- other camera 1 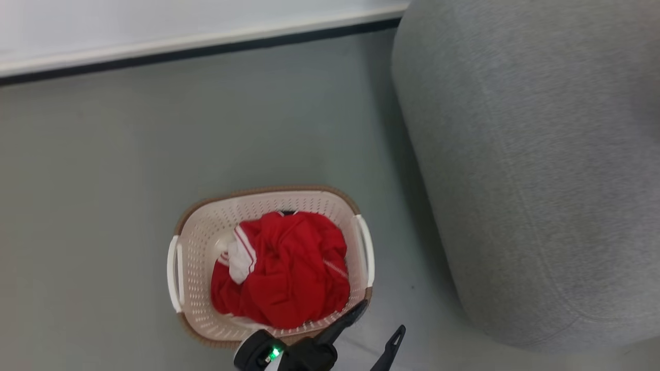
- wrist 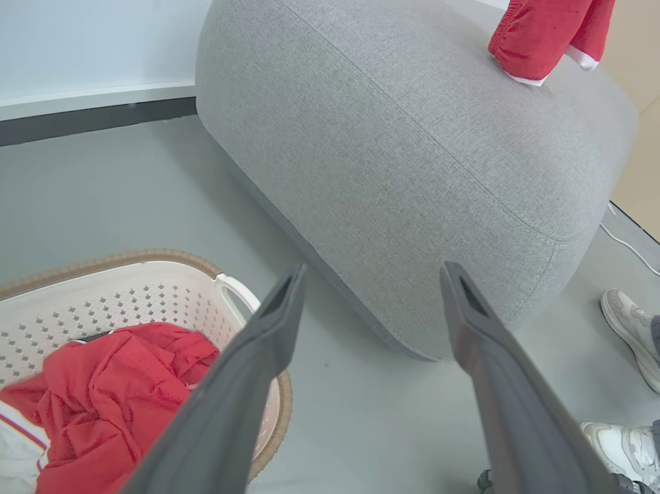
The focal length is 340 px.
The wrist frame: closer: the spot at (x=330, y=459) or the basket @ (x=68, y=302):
The basket @ (x=68, y=302)
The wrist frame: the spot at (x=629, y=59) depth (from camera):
112.2 cm
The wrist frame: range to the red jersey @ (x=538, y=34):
34.8 cm
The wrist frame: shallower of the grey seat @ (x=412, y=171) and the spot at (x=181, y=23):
The grey seat @ (x=412, y=171)
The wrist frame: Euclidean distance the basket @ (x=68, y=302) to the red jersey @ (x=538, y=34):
55.4 cm
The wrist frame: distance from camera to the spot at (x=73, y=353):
34.3 cm
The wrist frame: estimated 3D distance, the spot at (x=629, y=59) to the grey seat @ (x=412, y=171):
148.3 cm
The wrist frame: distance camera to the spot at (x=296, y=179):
41.5 cm
